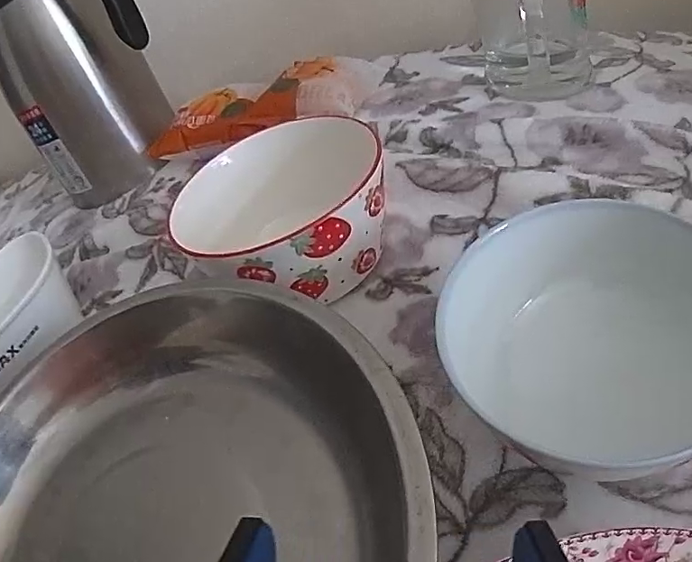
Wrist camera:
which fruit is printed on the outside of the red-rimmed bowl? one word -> Strawberries
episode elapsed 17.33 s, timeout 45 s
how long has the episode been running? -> The episode has been running for 17.33 s.
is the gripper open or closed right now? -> open, jaws apart
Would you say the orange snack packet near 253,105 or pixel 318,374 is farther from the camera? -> the orange snack packet near 253,105
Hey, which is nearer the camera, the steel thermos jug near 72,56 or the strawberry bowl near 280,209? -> the strawberry bowl
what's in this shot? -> A table with a patterned cloth holds a large metal basin, a red-rimmed white bowl, a pale blue bowl, a white cup, a steel jug, orange packets, a clear glass vessel and part of a pink-patterned plate.
